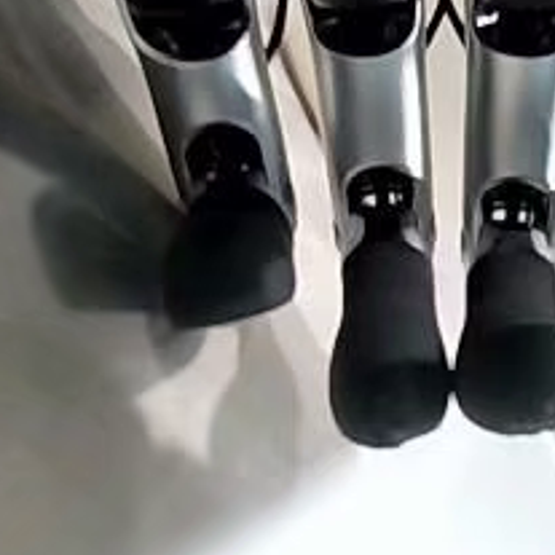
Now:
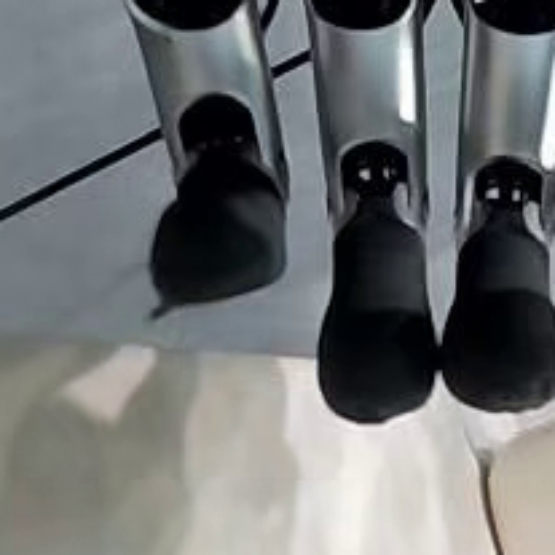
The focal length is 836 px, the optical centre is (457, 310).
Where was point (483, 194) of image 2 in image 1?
moved
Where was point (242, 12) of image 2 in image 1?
on the gripper
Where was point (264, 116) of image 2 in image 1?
on the gripper
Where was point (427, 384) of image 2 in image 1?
on the gripper
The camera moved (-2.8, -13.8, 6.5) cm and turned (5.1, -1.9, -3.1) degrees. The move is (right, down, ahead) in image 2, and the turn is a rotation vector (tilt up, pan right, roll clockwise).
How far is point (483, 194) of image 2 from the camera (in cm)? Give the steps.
In image 1: it moved, so can't triangulate
Estimated depth ≈ 13.1 cm
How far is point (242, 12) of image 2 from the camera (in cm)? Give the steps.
In image 1: it moves with the camera, so can't triangulate
Estimated depth ≈ 11.2 cm
